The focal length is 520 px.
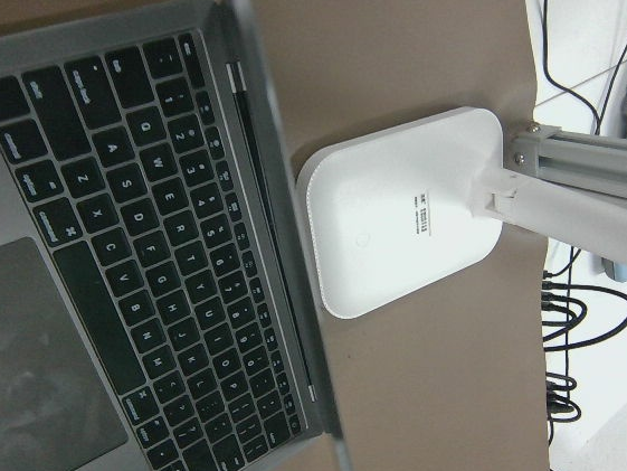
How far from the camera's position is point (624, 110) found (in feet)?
2.21

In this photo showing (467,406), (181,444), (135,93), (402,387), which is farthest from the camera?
(467,406)

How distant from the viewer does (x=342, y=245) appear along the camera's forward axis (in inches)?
13.38

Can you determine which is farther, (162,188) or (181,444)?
(181,444)

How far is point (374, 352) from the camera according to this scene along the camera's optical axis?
16.06 inches

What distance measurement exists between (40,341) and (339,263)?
0.589ft

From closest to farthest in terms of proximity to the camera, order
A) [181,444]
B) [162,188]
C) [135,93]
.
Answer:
[135,93], [162,188], [181,444]

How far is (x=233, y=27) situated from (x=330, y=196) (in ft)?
0.37

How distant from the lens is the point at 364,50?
1.068ft

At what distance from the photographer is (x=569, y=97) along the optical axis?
61.1 cm

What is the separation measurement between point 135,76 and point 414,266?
0.22 metres

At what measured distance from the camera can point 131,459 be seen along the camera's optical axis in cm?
31.2

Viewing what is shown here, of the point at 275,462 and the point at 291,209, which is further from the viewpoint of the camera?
the point at 275,462

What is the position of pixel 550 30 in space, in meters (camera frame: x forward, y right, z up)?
(0.563, 0.256, 0.221)

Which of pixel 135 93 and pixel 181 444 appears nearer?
pixel 135 93

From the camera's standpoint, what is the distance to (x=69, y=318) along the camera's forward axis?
0.27 m

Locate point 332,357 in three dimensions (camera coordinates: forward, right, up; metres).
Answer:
(0.387, 0.014, -0.091)

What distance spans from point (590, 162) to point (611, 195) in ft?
0.09

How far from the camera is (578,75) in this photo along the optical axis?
60.9 cm

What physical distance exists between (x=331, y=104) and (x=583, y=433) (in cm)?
79.5

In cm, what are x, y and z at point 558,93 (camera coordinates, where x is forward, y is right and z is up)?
(59.9, 28.0, 16.3)

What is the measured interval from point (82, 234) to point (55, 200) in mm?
21

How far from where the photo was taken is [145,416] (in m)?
0.31
